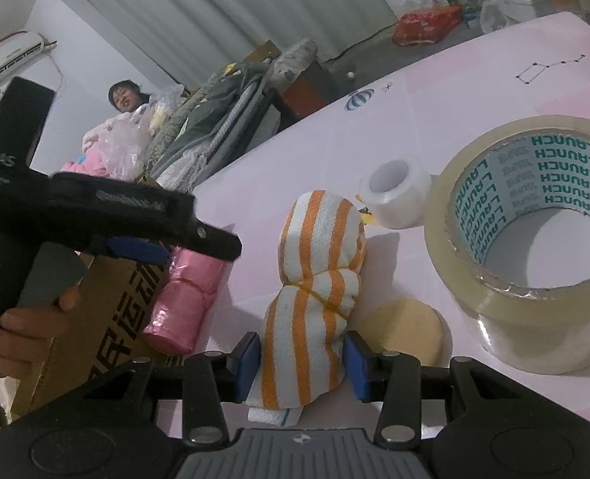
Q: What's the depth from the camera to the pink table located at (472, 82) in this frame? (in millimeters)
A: 240 mm
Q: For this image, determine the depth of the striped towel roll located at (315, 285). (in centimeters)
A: 14.1 cm
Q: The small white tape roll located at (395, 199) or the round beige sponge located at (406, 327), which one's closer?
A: the round beige sponge
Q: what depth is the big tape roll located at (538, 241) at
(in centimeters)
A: 12.9 cm
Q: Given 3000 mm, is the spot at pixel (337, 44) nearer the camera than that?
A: yes
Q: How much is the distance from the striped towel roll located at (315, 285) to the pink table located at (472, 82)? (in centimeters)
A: 24.1 cm
